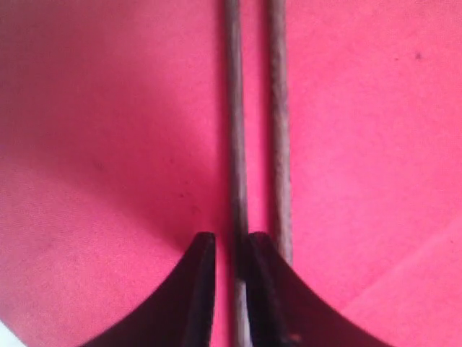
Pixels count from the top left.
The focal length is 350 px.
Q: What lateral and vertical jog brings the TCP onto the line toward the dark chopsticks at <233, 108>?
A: right: 0 centimeters and up: 4 centimeters
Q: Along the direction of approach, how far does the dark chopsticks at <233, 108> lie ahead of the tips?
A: 3 centimeters
